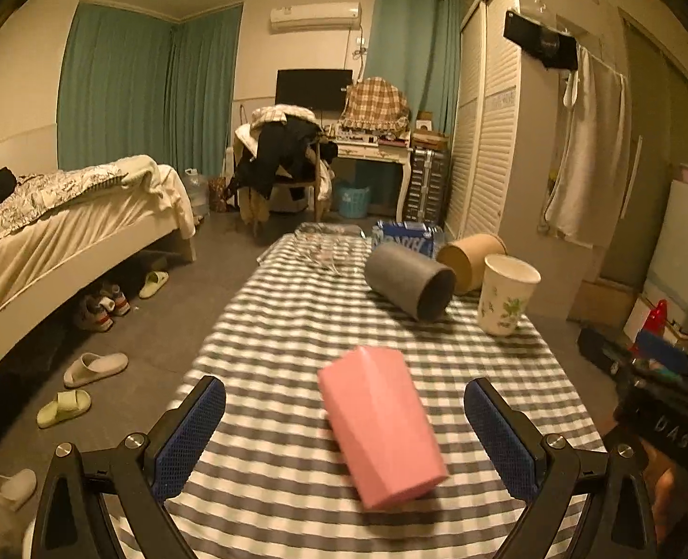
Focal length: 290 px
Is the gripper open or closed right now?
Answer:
It's open.
How far away does the grey cup at 412,280 sit from the point where this was shot? Use a full sentence.
Answer:
The estimated depth of the grey cup at 412,280 from the camera is 308 mm.
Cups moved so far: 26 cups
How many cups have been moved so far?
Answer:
26 cups
the depth at the spot at 492,114? Use a full sentence.
Answer:
The z-distance from the camera to the spot at 492,114 is 1440 mm.
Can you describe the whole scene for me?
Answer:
A table with a checked cloth fills the foreground, holding a pink faceted object, a grey cylinder, a brown one and a white cup with a leaf print, with an open gripper in front. To the left is a bed with slippers and shoes on the floor beside it. At the back are teal curtains, a chair piled with clothes, a desk, a dark screen and a wall air conditioner.
Camera-to-pink faceted cup at 383,427 range? Use a full sentence.
Answer:
In this image, the depth of the pink faceted cup at 383,427 is roughly 147 mm.
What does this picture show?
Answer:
A robot gripper reaches over a checked tablecloth with several cup-like objects on it, in a lived-in bedroom.
the depth at the white floral paper cup at 506,294? Use a full sentence.
Answer:
The depth at the white floral paper cup at 506,294 is 286 mm.
